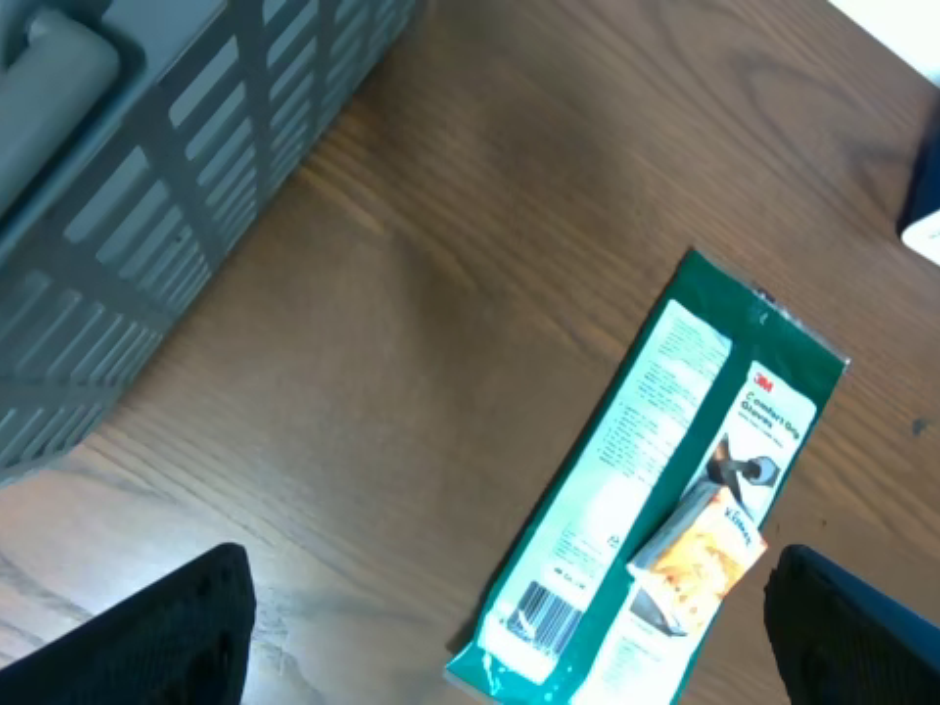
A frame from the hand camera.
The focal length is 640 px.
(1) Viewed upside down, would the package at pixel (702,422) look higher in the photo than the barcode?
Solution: no
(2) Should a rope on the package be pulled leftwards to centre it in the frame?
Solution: yes
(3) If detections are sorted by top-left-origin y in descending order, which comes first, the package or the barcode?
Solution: the barcode
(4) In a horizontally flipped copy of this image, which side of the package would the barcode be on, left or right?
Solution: right
